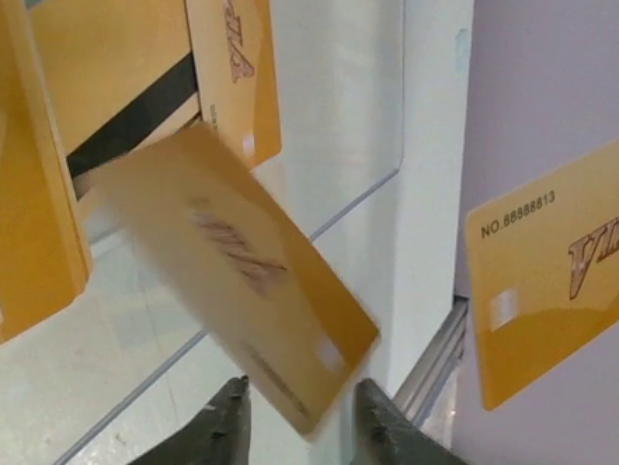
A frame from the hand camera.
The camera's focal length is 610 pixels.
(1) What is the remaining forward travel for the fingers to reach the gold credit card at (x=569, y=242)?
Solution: 3.0 centimeters.
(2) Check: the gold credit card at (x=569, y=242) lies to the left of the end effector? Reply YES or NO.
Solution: NO
